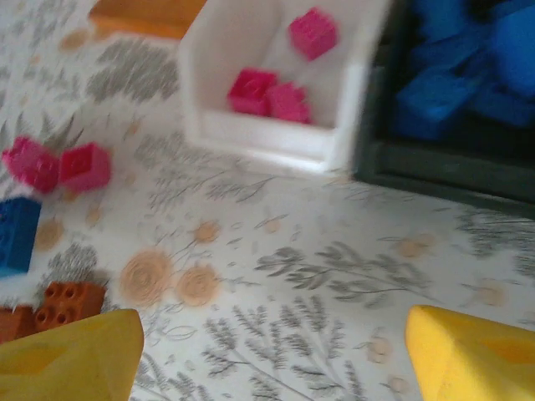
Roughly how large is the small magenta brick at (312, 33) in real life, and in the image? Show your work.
Actual size ≈ 3.8 cm
Opposite edges: (294, 46), (333, 20)
Size in the image = √((333 - 294)² + (46 - 20)²) = 47 px
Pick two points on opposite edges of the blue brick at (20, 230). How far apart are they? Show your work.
Actual size ≈ 6.2 cm
Opposite edges: (20, 197), (20, 273)
Size in the image = 273 - 197 = 76 px
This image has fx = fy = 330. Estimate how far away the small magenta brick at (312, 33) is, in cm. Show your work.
Distance from the camera = focal length × actual size / size in the image = 330 × 3.8 / 47 = 26.7 cm
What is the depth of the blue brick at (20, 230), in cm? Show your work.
Distance from the camera = focal length × actual size / size in the image = 330 × 6.2 / 76 = 26.9 cm
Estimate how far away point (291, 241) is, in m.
0.220
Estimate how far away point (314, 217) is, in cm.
22.3
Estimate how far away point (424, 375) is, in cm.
8.5
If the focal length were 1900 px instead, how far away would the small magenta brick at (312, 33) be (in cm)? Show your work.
Distance from the camera = focal length × actual size / size in the image = 1900 × 3.8 / 47 = 153.6 cm
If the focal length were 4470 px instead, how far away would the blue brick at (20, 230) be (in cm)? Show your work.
Distance from the camera = focal length × actual size / size in the image = 4470 × 6.2 / 76 = 364.7 cm
